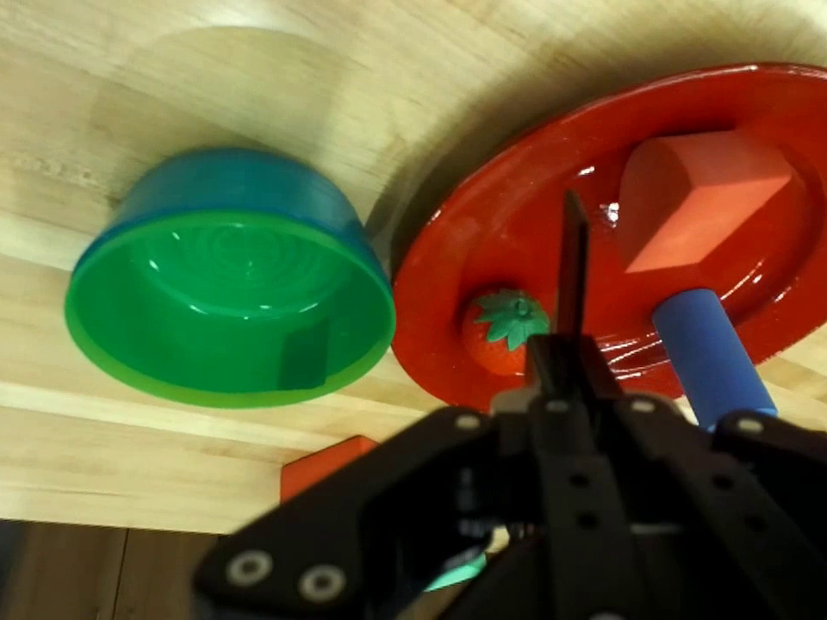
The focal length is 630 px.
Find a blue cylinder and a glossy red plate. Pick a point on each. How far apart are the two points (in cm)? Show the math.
Blue cylinder: pixel (713, 367), depth ~ 32.3 cm
Glossy red plate: pixel (798, 261), depth ~ 33.9 cm
Gap across the image ~ 7.6 cm
Depth gap = 33.9 - 32.3 = 1.6 cm
Total distance = sqrt(gap across the image**2 + depth gap**2) = sqrt(7.6**2 + 1.6**2) = 7.8 cm
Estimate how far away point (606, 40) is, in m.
0.23
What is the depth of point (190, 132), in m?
0.23
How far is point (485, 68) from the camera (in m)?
0.23
